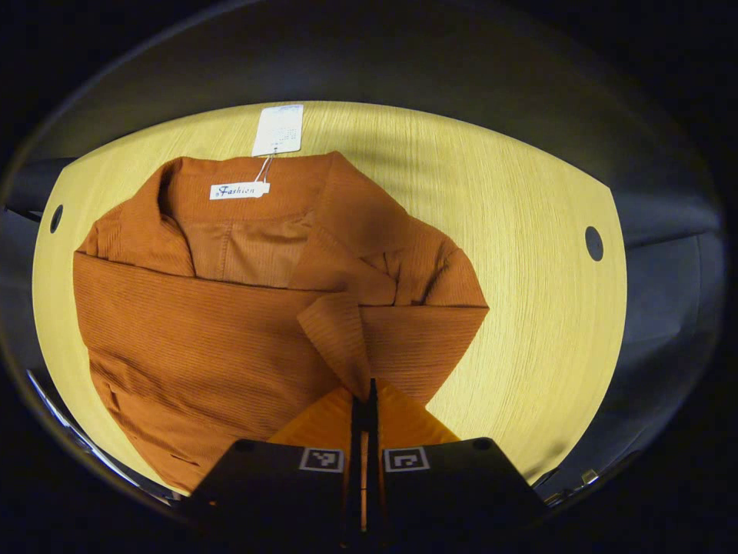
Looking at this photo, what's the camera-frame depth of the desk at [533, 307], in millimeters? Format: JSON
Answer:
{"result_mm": 215}
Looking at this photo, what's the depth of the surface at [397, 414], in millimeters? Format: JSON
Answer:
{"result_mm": 100}
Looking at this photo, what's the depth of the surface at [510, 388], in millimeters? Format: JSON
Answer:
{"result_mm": 202}
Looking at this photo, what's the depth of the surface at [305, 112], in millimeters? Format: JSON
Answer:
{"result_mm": 210}
